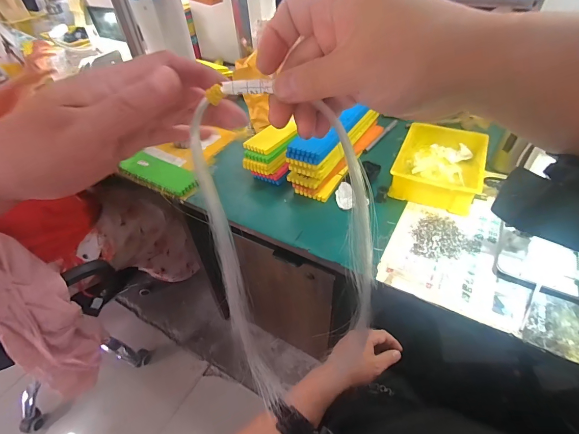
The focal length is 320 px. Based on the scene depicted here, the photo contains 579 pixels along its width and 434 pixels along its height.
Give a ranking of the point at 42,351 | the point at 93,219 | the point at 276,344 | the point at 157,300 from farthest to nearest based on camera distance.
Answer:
the point at 157,300
the point at 276,344
the point at 93,219
the point at 42,351

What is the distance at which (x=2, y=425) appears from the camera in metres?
1.035

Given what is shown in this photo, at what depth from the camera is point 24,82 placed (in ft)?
3.017

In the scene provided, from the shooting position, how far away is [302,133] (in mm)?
216

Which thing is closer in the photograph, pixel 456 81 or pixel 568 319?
pixel 456 81

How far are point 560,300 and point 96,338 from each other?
3.461 feet

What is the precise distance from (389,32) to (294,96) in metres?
0.063

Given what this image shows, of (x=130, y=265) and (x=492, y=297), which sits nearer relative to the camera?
(x=492, y=297)

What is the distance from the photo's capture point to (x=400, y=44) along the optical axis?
16.5cm

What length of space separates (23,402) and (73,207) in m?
0.680

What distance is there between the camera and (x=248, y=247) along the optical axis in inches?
34.17

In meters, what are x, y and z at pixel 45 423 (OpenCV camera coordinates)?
(-0.816, 0.690, 1.061)

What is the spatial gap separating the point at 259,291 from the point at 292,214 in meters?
0.359

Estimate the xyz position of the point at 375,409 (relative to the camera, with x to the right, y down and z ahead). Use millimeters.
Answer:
(149, 336, 552)

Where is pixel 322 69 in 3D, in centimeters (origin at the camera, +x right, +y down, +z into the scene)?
(1.9, -8.5, 18.2)

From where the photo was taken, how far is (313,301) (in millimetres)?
892

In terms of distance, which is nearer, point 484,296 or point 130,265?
point 484,296

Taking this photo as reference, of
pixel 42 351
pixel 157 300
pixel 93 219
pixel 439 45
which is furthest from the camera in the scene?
pixel 157 300

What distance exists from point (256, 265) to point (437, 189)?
1.639 feet

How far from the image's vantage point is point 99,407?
1089 mm

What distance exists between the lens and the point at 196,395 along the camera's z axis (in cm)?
113.1

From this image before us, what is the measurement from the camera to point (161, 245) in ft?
3.752

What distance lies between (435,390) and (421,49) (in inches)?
29.69
